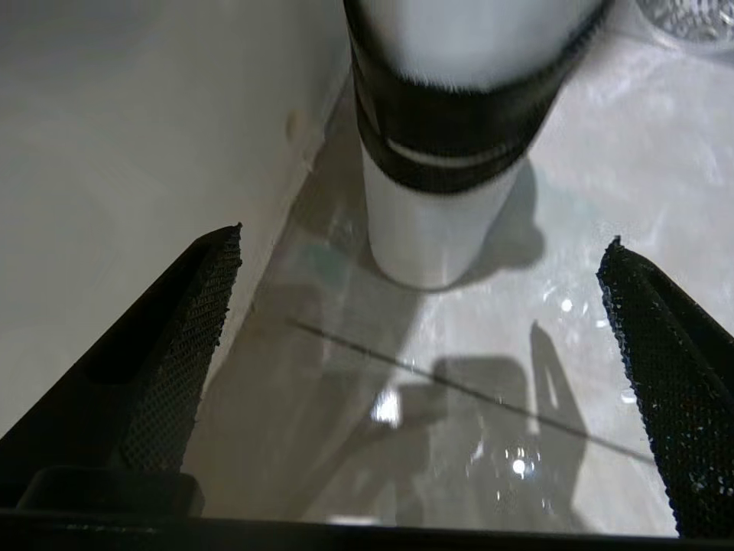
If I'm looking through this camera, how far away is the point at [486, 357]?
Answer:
roughly 0.260 m
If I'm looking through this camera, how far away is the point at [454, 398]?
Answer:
roughly 0.254 m
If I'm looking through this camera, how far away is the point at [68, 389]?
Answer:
roughly 0.076 m
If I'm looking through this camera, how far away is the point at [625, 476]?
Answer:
roughly 0.235 m
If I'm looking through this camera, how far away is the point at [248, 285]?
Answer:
roughly 0.266 m
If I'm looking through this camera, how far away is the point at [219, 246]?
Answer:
roughly 0.114 m
